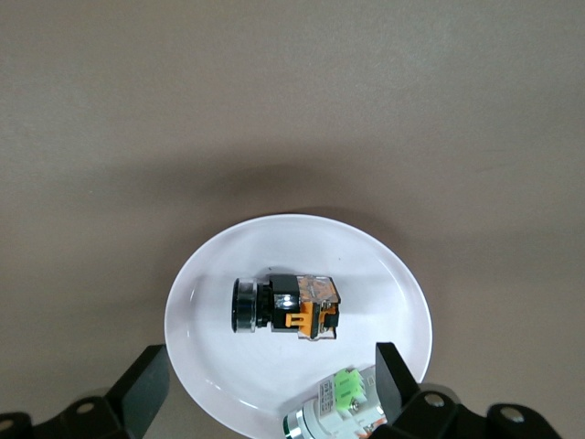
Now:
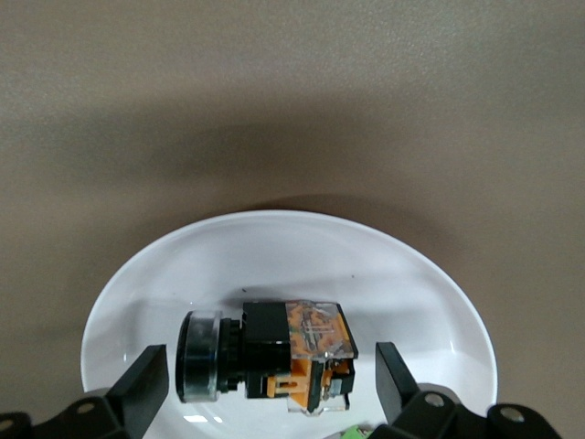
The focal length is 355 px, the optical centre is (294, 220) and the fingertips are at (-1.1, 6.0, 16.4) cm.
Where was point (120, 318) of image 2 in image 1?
[190, 287]
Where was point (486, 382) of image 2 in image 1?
[424, 324]
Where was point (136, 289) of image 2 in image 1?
[202, 267]
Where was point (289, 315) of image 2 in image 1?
[299, 282]
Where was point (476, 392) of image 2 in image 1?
[420, 333]
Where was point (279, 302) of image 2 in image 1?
[292, 275]
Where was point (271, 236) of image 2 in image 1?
[287, 231]
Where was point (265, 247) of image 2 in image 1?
[284, 238]
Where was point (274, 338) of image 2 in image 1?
[289, 292]
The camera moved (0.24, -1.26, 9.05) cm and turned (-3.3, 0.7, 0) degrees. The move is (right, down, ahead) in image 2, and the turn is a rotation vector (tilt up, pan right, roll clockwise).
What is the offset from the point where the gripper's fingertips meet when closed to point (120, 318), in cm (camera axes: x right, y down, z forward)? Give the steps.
Same point in image 1: (190, 287)
Lens distortion: small
With the camera's turn undone = (190, 287) rotated by (3.3, -0.7, 0) degrees = (186, 266)
Parallax in x = 186 - 120 = 66 px
Pixels from centre = 186 - 294 = -108 px
Depth = (focal length * move right - pixels from centre * move ahead) / parallax = (355 * 0.24 - (-108) * 9.05) / 66 = (85.2 - (-977.4)) / 66 = 1062.6 / 66 = 16.1 cm
Right of the camera = (x - centre x) * depth / focal length = (120 - 294) * 16.1 / 355 = -7.9 cm
Down from the camera = (y - centre y) * depth / focal length = (318 - 220) * 16.1 / 355 = 4.4 cm
From the fingertips = (right, down, depth) - fingertips = (-7.9, 4.4, 16.1) - (-1.1, 6.0, 16.4) = (-6.8, -1.6, -0.3) cm
Would closing now pinch that exact spot? no
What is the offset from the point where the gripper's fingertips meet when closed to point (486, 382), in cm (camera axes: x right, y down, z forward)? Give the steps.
Same point in image 1: (424, 324)
Lens distortion: small
With the camera's turn undone = (424, 324) rotated by (3.3, -0.7, 0) degrees = (417, 302)
Parallax in y = 302 - 382 = -80 px
Pixels from centre = 302 - 220 = 82 px
Depth = (focal length * move down - pixels from centre * move ahead) / parallax = (355 * (-1.26) - 82 * 9.05) / (-80) = (-447.3 - 742.1) / (-80) = -1189.4 / (-80) = 14.9 cm
Right of the camera: about 8.2 cm
Down from the camera: about 6.9 cm
From the fingertips = (right, down, depth) - fingertips = (8.2, 6.9, 14.9) - (-1.1, 6.0, 16.4) = (9.3, 0.9, -1.5) cm
Would closing now pinch that exact spot? no
